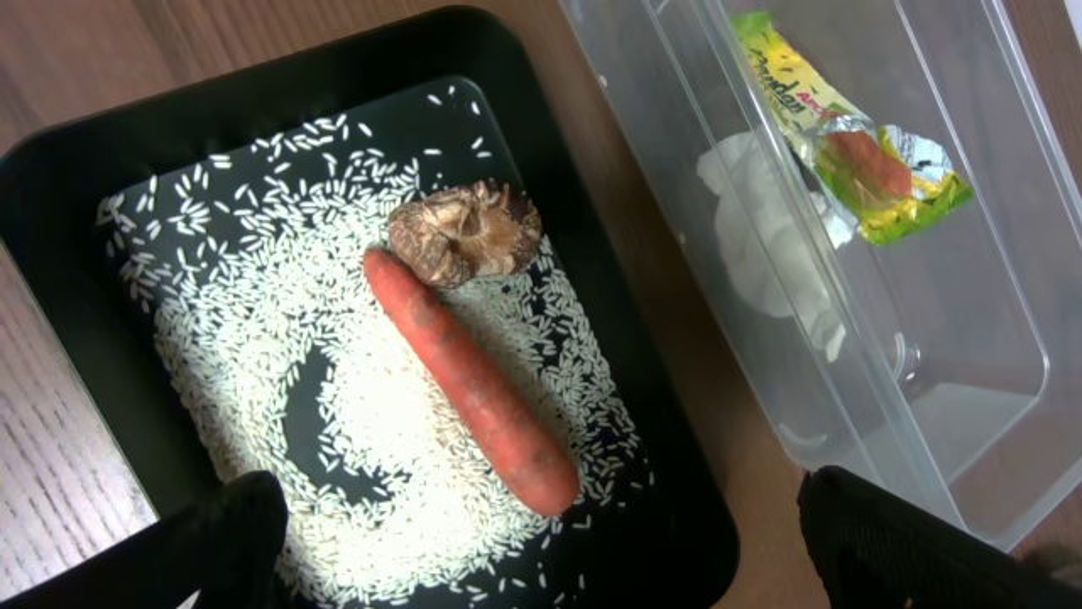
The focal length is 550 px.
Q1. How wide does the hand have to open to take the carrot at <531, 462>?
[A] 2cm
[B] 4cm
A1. A

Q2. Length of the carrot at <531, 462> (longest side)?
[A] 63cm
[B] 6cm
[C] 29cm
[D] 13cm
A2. D

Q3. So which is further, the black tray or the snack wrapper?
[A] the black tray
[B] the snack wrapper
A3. B

